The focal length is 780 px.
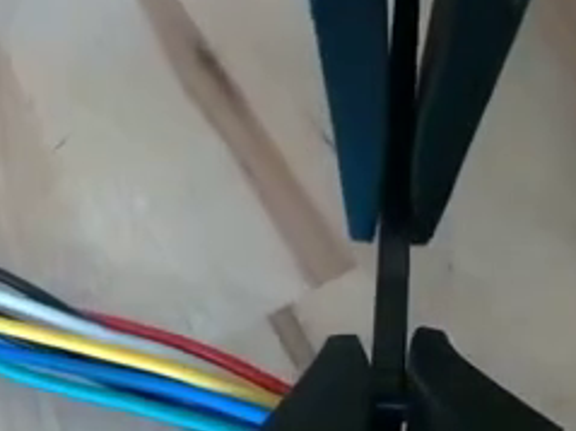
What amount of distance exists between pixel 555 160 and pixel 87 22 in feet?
0.39

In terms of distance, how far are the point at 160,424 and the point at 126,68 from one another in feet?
0.29

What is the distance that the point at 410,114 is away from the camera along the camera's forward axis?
120 mm

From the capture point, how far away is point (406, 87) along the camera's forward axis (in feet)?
0.40

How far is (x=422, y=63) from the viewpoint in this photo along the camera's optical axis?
11.7 cm

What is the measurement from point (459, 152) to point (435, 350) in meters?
0.03

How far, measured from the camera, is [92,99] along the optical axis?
0.18 metres

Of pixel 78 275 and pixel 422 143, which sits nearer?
pixel 422 143

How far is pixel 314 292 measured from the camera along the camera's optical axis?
14.9 centimetres

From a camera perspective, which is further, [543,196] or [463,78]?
[543,196]

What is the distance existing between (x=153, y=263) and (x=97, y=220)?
18mm

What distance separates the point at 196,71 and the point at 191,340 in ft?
0.23

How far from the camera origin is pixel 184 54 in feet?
0.62

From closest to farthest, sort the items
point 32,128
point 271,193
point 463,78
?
point 463,78 → point 271,193 → point 32,128

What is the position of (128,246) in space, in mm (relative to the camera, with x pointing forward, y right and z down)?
(162, -33, 7)

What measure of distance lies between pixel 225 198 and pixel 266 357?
0.122 ft

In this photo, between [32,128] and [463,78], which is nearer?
[463,78]

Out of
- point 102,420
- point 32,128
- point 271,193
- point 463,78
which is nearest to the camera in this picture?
point 463,78

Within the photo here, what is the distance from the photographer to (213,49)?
0.19 metres

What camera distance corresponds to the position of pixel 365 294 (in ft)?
0.48

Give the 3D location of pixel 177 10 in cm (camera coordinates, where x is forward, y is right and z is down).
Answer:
(19.7, -2.8, -5.1)

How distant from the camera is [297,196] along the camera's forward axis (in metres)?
0.16

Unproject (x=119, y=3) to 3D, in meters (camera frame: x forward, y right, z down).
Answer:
(0.202, -0.043, -0.054)
